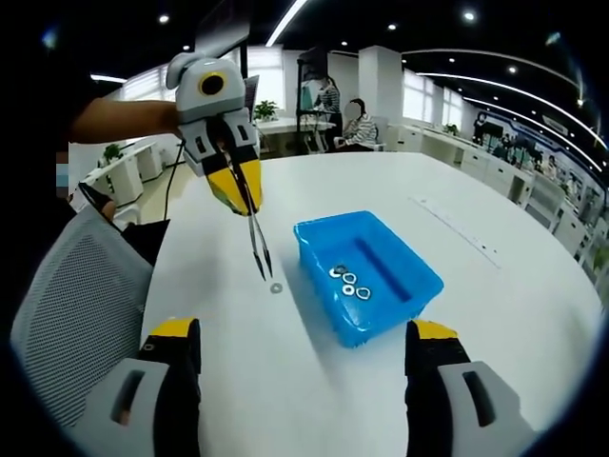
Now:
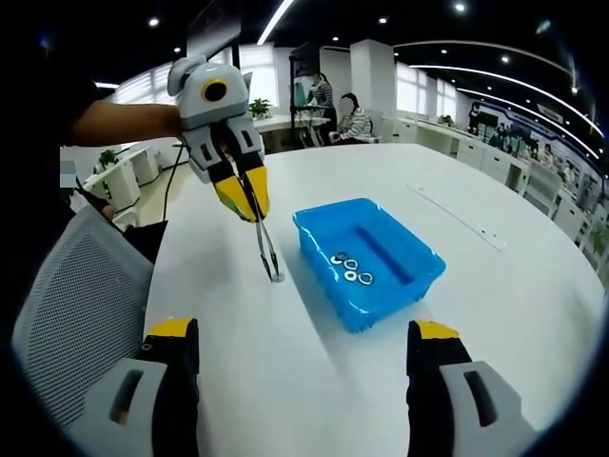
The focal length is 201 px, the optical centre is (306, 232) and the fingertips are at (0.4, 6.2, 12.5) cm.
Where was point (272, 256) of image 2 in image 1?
[265, 254]
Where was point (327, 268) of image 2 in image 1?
[326, 281]
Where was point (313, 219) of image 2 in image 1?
[314, 231]
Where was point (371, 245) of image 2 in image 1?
[371, 259]
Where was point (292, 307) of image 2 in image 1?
[289, 319]
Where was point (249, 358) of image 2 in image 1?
[244, 367]
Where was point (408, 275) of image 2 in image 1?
[406, 292]
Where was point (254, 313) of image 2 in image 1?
[251, 323]
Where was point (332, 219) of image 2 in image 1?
[333, 231]
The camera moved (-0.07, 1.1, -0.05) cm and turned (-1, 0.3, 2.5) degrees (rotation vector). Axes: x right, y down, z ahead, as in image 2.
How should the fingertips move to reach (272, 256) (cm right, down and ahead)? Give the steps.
Same point in image 1: (265, 254)
Lens distortion: small
With the camera's turn undone = (265, 254) rotated by (1, -0.3, -2.5) degrees = (265, 252)
Parallax in x = 265 - 272 = -7 px, too small to triangulate
Depth by eye ≈ 24.5 cm
Right of the camera = (x - centre x) · depth / focal length = (272 - 306) · 24.5 / 201 = -4.1 cm
Down from the camera = (y - centre y) · depth / focal length = (256 - 232) · 24.5 / 201 = 2.9 cm
From the fingertips = (right, down, depth) - fingertips = (-4.1, 2.9, 24.5) - (0.4, 6.2, 12.5) = (-4.5, -3.3, 12.0) cm
Would closing now pinch that exact spot? no
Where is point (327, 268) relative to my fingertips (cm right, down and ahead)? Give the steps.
Same point in image 1: (326, 281)
Lens distortion: too large to triangulate
Depth by eye ≈ 19.3 cm
Right of the camera = (x - centre x) · depth / focal length = (327 - 306) · 19.3 / 201 = 2.0 cm
Down from the camera = (y - centre y) · depth / focal length = (268 - 232) · 19.3 / 201 = 3.5 cm
From the fingertips = (right, down, depth) - fingertips = (2.0, 3.5, 19.3) - (0.4, 6.2, 12.5) = (1.6, -2.7, 6.8) cm
Would closing now pinch that exact spot? no
